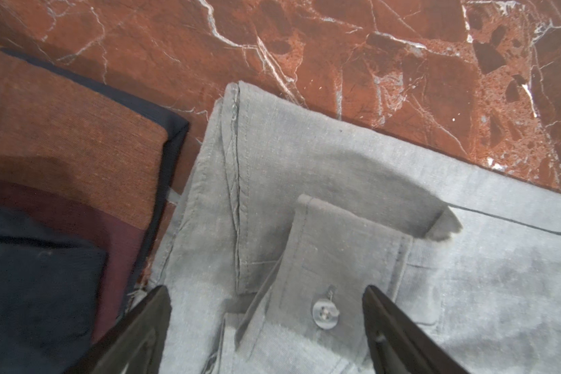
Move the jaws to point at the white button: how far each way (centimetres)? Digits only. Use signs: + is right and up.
(2.6, -0.8)
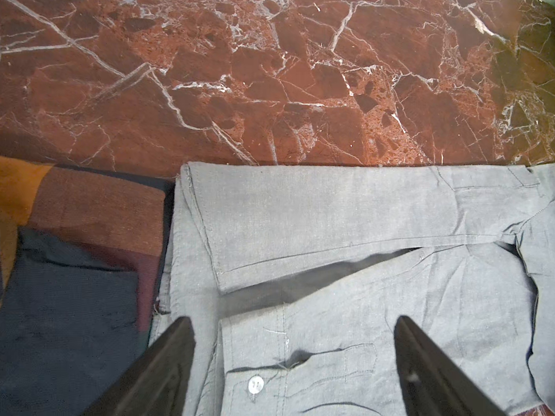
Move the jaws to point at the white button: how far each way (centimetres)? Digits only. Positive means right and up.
(-2.9, -13.6)
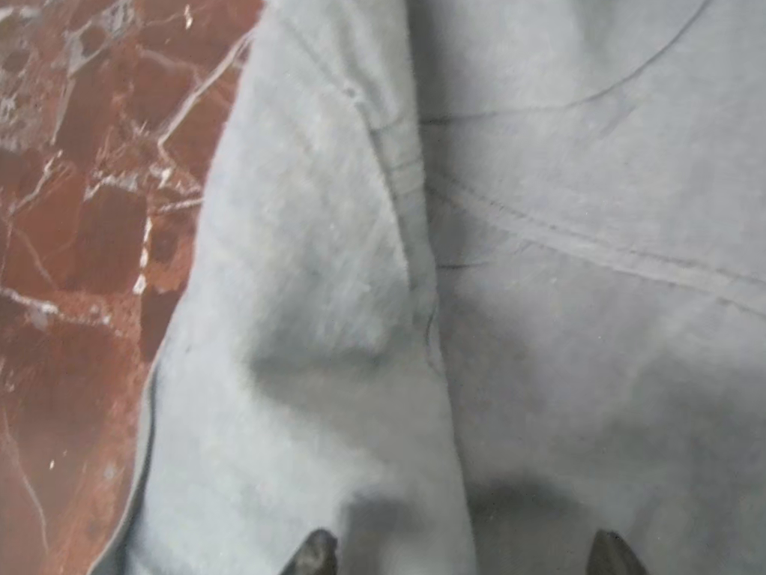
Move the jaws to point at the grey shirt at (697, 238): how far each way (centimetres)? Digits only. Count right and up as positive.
(5.6, 4.1)
